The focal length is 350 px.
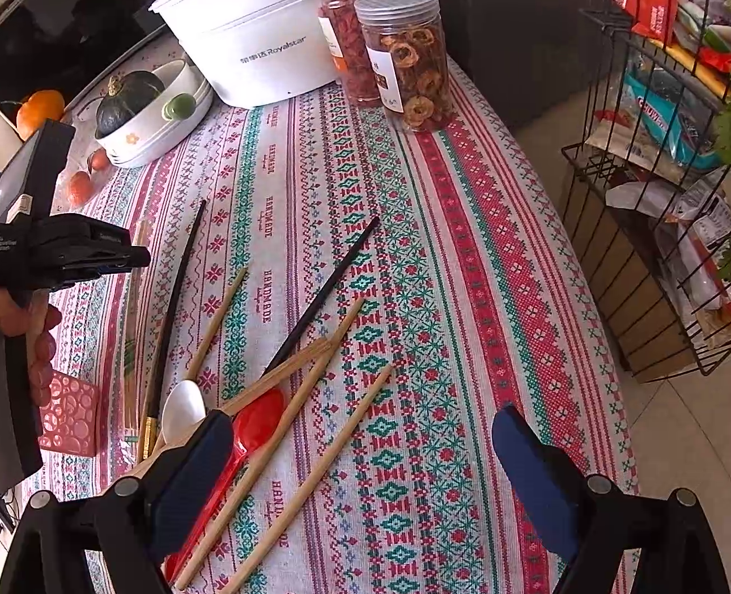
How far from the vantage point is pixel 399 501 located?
0.158 meters

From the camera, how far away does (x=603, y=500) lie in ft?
0.190

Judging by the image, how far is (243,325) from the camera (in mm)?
229

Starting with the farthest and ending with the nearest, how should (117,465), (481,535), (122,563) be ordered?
1. (117,465)
2. (481,535)
3. (122,563)

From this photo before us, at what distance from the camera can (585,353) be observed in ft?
0.539

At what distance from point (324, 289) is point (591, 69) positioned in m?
0.907

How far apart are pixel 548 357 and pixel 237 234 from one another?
241 millimetres

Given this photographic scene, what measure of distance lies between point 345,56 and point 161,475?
0.311 meters

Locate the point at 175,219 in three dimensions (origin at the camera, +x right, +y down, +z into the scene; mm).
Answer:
(-184, -78, 299)

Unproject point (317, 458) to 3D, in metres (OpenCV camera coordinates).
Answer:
(-0.027, 0.090, 0.179)

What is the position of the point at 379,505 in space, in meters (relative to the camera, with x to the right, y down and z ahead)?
(0.007, 0.109, 0.159)

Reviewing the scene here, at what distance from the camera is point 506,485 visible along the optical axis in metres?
0.146

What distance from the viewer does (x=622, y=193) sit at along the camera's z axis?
0.278 meters

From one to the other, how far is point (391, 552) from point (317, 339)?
12.8cm

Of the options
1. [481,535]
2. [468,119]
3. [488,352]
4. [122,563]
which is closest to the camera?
[122,563]

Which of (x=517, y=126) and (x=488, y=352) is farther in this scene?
(x=517, y=126)

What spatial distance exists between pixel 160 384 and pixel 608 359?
30.4 cm

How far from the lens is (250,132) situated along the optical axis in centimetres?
32.8

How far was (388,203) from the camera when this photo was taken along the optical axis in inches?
9.63

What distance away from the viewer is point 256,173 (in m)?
0.294

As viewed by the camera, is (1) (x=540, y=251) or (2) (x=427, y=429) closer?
(2) (x=427, y=429)

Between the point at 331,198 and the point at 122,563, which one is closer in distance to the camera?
the point at 122,563

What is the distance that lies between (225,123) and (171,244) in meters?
0.171
